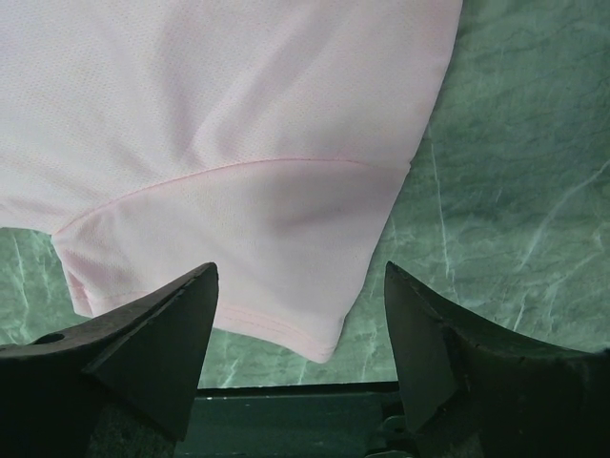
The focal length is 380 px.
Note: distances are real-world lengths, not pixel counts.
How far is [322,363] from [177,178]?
131 mm

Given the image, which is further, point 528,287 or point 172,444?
point 528,287

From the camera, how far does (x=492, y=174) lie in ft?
0.533

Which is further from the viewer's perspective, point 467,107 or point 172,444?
point 467,107

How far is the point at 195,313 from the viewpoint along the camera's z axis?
121mm

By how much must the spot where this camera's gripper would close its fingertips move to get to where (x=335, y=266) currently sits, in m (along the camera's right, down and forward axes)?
(0.017, 0.002, 0.045)

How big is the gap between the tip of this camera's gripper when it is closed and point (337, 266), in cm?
4.9

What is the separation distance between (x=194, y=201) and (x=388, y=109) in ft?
0.332

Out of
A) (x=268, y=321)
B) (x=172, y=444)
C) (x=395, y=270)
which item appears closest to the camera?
(x=172, y=444)

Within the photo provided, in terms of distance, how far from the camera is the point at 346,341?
22.1 centimetres

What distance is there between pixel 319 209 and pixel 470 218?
7.0 centimetres

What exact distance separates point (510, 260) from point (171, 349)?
15.9 cm

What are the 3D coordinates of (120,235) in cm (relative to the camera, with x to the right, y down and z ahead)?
(-10.1, 0.4, 19.6)

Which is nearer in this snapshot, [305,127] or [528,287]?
[305,127]

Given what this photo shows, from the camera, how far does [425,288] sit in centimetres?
11.3

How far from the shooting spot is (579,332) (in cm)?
19.9

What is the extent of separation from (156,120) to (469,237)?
15.4 centimetres

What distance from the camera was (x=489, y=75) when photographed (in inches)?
5.65

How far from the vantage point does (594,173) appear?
0.157 m

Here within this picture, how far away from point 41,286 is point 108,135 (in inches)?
4.67

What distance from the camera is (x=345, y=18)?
5.48 inches

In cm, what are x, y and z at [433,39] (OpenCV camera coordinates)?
(4.5, -7.0, 13.9)

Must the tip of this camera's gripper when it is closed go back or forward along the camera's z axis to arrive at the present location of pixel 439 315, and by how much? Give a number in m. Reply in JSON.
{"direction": "back", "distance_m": 0.058}

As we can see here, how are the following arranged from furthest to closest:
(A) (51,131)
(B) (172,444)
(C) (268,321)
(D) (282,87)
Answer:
(C) (268,321)
(A) (51,131)
(D) (282,87)
(B) (172,444)

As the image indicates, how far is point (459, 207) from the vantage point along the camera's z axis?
6.76 inches

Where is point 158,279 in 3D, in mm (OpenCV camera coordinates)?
(-87, 29, 210)

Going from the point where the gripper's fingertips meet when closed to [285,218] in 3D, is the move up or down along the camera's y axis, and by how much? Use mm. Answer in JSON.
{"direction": "up", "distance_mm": 23}
